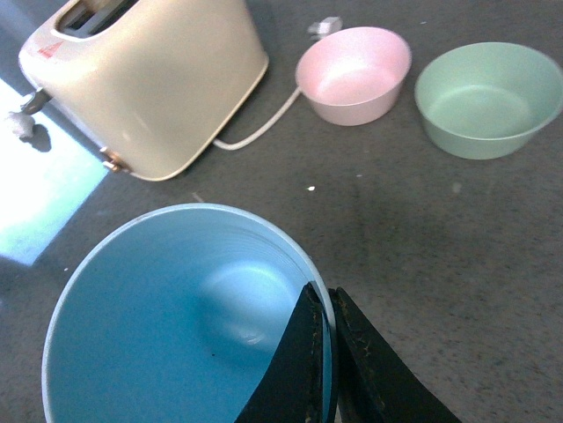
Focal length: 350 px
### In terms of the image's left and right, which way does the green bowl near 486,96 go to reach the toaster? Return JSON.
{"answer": "left"}

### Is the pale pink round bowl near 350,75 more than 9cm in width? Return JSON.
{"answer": true}

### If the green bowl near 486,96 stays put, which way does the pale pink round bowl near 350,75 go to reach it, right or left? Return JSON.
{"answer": "right"}

